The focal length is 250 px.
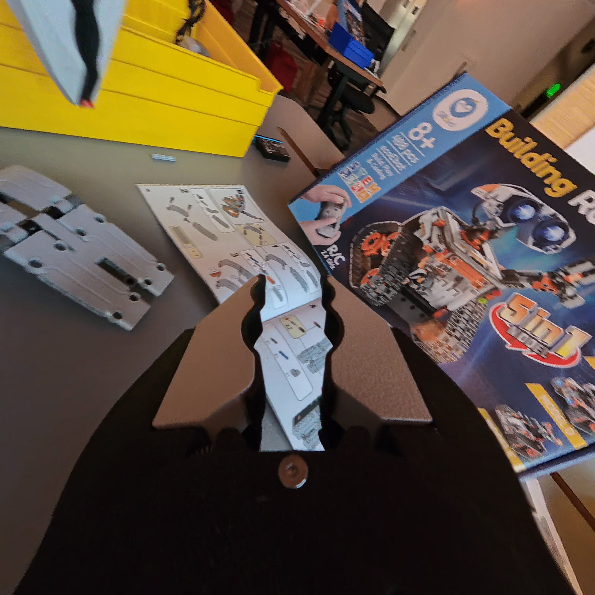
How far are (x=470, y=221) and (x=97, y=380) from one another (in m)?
0.31

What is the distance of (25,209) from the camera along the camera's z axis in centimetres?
17.4

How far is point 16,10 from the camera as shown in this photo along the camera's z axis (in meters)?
0.12

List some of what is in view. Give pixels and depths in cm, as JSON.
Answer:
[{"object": "printed cardboard box", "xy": [450, 257], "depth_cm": 22.2}]

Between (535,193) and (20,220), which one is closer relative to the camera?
(20,220)

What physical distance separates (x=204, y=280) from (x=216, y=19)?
0.39 metres

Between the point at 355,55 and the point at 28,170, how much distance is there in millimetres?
2300

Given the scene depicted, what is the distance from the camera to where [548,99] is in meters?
4.67

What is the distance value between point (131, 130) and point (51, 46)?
14.1 centimetres

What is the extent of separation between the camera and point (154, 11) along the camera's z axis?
0.33m

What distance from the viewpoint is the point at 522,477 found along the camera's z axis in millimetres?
183

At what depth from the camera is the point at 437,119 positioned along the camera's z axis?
0.820 feet

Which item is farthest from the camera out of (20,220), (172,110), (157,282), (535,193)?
(172,110)

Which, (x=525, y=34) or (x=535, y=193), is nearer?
(x=535, y=193)

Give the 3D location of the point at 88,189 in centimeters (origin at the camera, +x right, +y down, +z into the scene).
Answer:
(-18.0, -9.3, 21.4)

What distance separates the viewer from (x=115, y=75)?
21.0cm

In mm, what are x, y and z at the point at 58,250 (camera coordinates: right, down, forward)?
(-141, -28, 147)

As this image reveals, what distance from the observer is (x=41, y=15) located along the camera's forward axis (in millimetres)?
119
